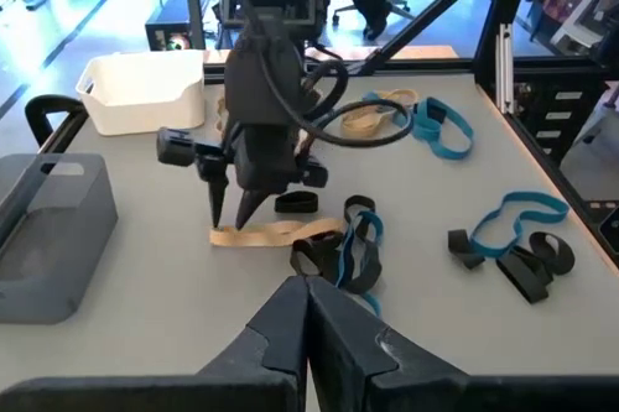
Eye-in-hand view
- Is the width of the white basket near <138, 88> smaller than 9 cm? Answer yes or no.
- No.
- Should the white basket near <138, 88> be slid right or left to be centred horizontally, assuming the camera doesn't move?
- Right.
